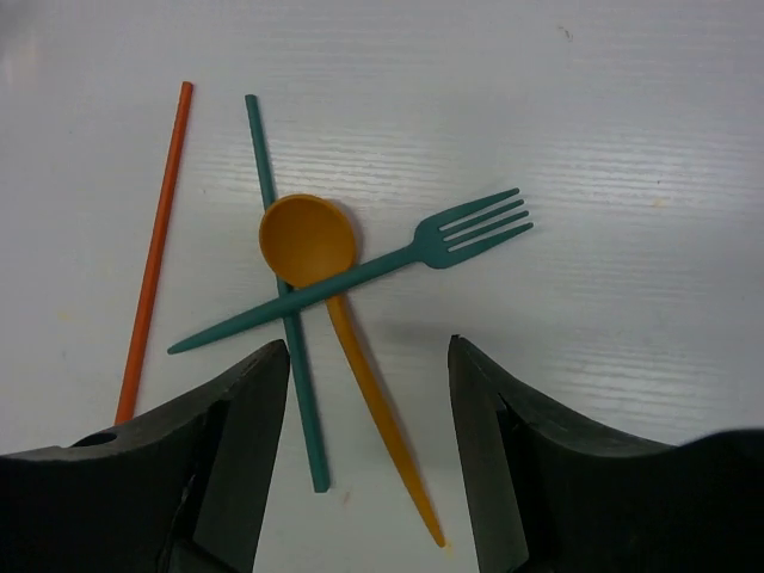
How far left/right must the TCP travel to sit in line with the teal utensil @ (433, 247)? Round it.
right 3 cm
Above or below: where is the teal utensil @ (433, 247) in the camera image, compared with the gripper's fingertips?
above
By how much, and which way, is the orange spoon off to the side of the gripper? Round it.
left 3 cm
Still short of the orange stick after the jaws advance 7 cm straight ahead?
no
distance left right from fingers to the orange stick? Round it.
left 12 cm
